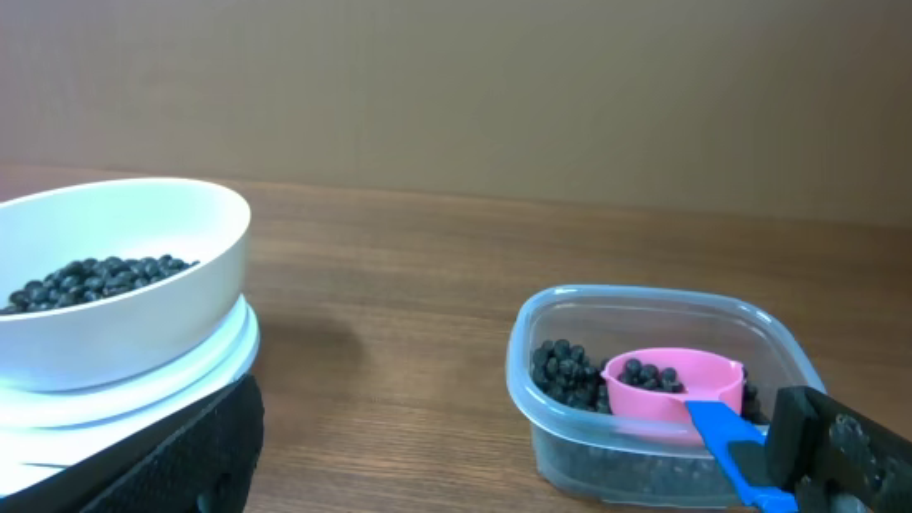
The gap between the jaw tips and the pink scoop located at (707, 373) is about 10.1 inches.
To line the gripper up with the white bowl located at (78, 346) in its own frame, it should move 8.5 inches to the left and 3.7 inches down.
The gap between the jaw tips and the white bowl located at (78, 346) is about 10.6 inches.
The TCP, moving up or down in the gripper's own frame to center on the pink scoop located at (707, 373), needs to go 5.8 inches down.
